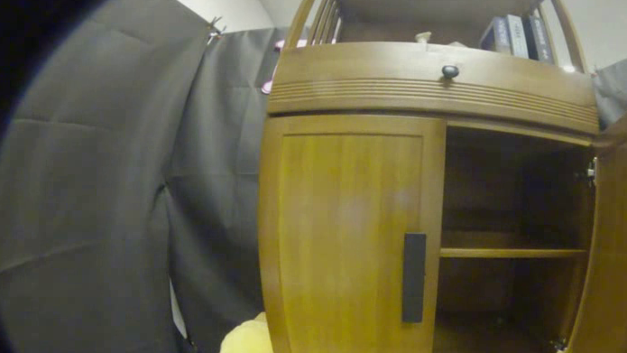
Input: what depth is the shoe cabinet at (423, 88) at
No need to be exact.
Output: 17 inches
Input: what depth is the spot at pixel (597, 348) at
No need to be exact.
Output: 8 inches
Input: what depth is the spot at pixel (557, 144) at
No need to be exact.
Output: 16 inches
